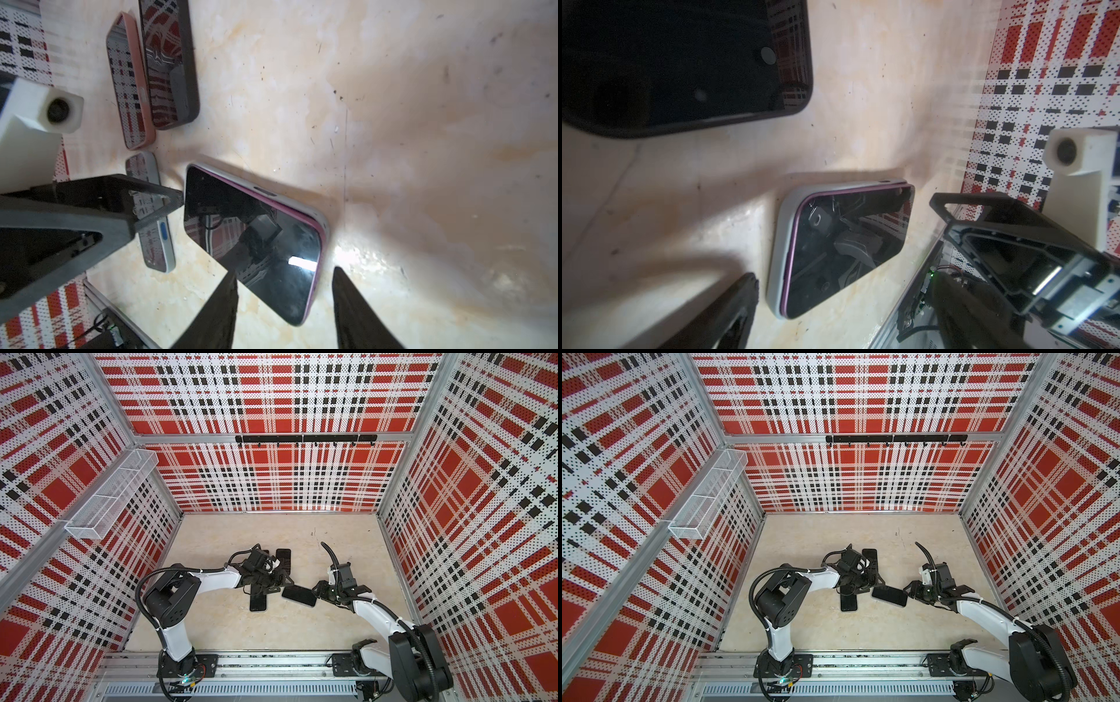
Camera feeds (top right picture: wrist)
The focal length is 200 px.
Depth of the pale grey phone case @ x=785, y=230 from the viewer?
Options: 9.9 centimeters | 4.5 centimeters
9.9 centimeters
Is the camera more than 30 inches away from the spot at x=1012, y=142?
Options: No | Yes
No
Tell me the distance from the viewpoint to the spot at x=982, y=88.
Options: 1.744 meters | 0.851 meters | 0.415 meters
0.415 meters
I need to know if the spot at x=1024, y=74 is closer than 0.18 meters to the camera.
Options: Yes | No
No
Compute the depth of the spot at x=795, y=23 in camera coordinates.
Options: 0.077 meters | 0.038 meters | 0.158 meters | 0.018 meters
0.077 meters
